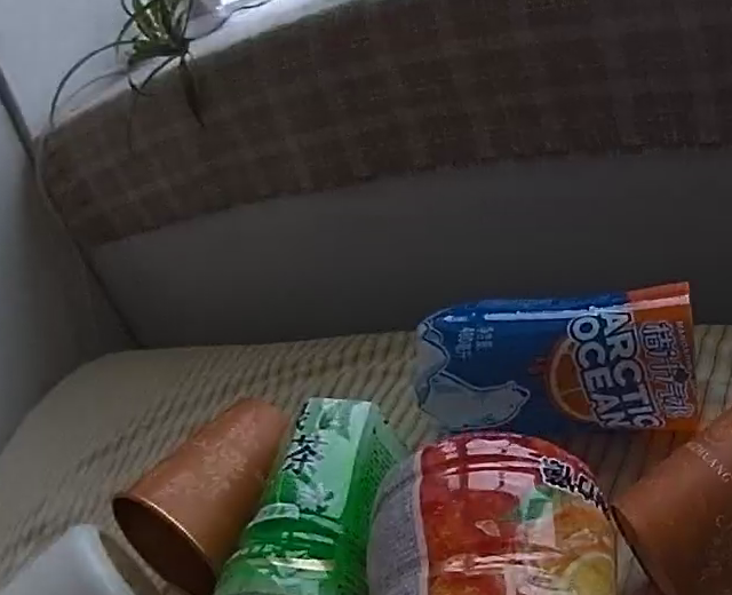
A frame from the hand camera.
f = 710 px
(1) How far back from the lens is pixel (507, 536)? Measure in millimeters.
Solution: About 184 mm.
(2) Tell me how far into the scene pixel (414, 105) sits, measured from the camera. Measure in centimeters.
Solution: About 46.2 cm.
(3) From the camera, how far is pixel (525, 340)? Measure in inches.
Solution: About 11.3 in.
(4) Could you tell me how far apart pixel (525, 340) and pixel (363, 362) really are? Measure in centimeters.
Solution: About 15.7 cm.
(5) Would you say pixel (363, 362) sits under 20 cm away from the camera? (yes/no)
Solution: No.
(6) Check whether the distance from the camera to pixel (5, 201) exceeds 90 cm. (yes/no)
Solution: No.
